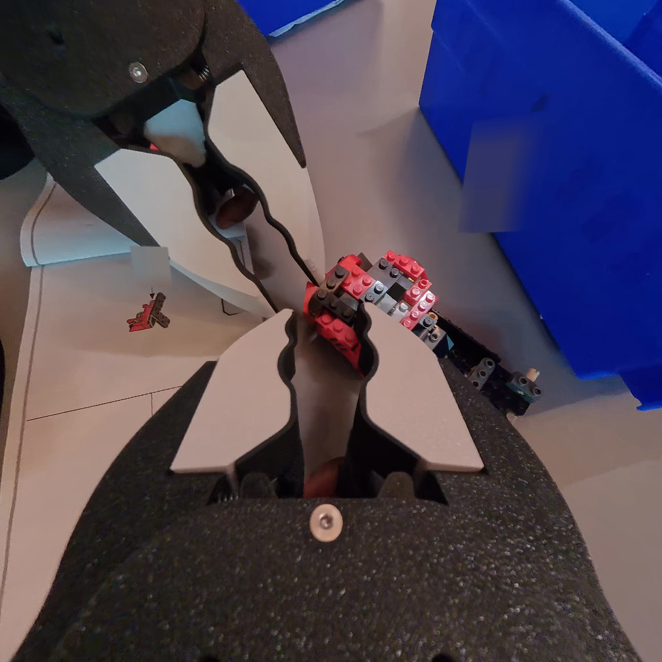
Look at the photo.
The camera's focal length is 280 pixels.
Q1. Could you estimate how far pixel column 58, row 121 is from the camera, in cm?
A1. 9.9

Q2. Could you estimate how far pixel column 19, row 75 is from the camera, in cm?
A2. 9.0

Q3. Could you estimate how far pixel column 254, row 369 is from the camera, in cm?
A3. 8.9

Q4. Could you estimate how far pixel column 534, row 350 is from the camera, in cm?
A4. 17.2

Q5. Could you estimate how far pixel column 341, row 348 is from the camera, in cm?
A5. 14.7

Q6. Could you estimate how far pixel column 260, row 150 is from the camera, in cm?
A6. 11.8

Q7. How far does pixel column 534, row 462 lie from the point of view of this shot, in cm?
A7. 6.3

